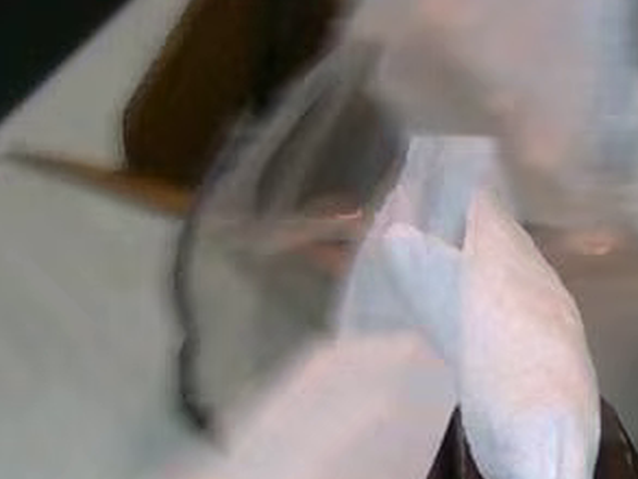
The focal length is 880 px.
Operator: distance from camera to the crumpled white tissue near <497, 312> (mm)?
Robot: 91
Operator: Depth to the surface at <549, 423>, please. Measure in mm.
Robot: 78
Operator: How far is it from the crumpled white tissue near <497, 312> over to the surface at <464, 458> (mm)?
Robot: 17
